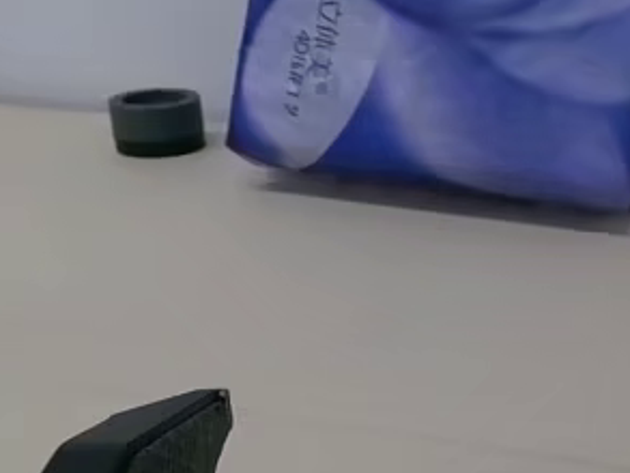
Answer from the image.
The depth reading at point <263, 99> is fifty-one centimetres.
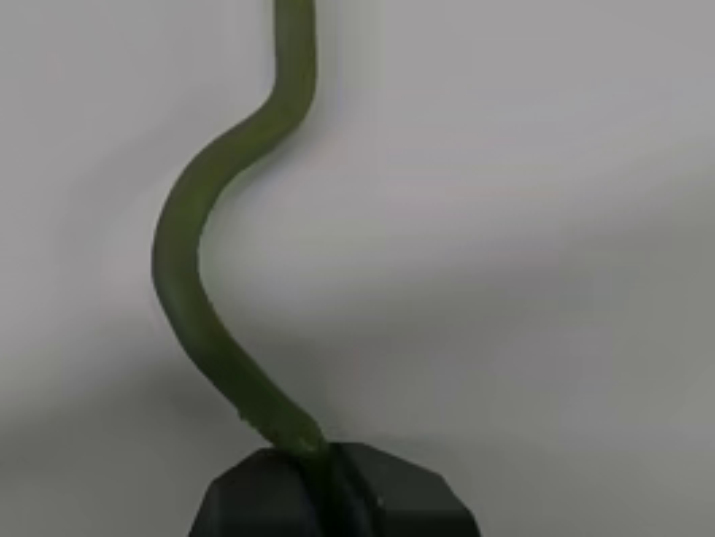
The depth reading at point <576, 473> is ten centimetres.
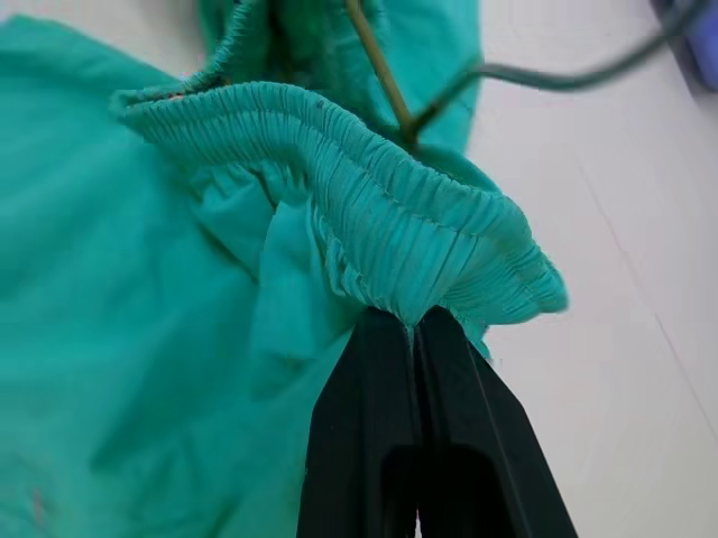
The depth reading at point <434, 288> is eight centimetres.
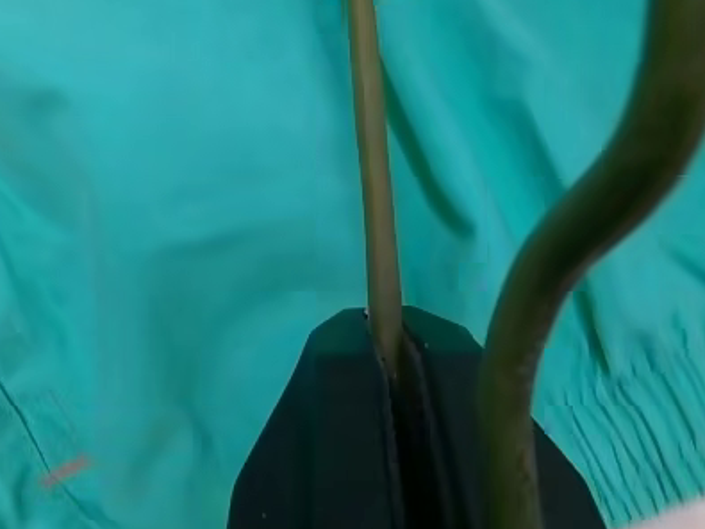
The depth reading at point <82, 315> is fifteen centimetres.
